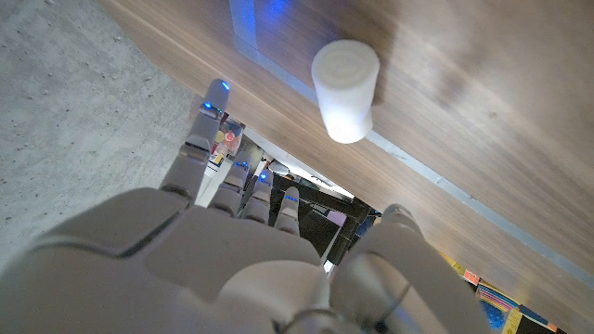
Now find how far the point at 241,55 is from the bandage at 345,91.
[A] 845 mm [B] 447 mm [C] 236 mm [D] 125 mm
D
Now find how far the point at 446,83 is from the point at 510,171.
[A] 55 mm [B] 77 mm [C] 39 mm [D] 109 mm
B
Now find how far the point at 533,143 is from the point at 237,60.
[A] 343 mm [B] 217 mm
B
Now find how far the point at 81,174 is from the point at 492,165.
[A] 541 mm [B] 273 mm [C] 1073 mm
A
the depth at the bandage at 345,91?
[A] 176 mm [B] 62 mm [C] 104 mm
C
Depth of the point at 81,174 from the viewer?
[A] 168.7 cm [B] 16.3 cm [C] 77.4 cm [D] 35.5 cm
D
